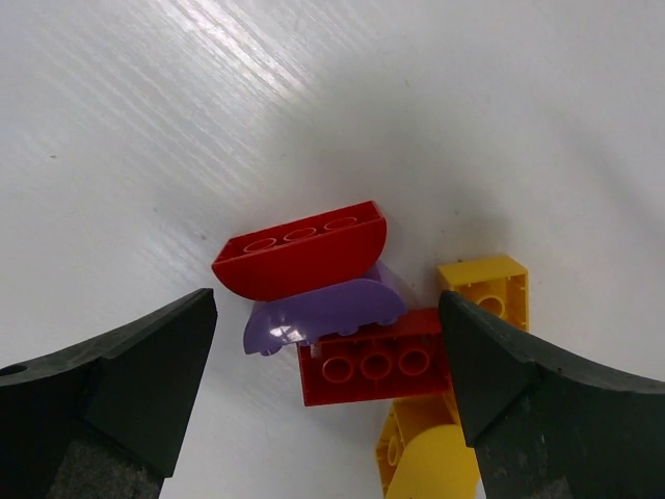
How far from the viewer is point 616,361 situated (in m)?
0.201

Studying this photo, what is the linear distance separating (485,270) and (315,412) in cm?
10.6

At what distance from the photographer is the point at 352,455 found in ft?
0.685

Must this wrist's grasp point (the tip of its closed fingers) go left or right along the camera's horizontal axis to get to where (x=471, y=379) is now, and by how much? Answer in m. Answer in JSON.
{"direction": "right", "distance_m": 0.041}

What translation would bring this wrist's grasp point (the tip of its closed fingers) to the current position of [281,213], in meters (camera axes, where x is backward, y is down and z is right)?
(-0.018, -0.033, -0.019)

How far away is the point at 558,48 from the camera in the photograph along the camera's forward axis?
0.154m

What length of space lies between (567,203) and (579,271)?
34 mm

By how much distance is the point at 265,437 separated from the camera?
0.202 m

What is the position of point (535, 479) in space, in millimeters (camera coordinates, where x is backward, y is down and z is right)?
(-77, 45, 37)

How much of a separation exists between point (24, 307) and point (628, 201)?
265 millimetres

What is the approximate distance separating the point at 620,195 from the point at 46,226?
24.1 centimetres

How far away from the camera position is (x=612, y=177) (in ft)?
0.562

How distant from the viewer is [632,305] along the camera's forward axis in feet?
0.628

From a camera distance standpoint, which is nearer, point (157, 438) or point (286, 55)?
point (157, 438)

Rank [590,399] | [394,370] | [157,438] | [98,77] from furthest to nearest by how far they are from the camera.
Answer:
1. [394,370]
2. [98,77]
3. [157,438]
4. [590,399]

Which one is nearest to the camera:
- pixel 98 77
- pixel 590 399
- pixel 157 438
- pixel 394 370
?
pixel 590 399

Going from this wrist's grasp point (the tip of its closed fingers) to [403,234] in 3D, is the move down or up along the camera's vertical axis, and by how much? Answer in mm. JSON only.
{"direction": "up", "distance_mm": 24}

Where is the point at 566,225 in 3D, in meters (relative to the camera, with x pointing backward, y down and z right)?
(-0.177, -0.009, 0.098)

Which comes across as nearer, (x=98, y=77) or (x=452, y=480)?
(x=98, y=77)

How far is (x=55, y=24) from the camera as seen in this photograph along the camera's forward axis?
141mm

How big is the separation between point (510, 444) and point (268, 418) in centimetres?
14.0

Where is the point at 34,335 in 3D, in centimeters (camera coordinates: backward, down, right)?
(-17.7, 3.9, -13.5)

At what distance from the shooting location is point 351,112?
0.157 metres

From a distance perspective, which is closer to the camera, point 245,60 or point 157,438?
point 157,438

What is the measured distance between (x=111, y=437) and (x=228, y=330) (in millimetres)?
98

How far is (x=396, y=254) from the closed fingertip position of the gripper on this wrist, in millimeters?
43

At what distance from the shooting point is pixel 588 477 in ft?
0.208
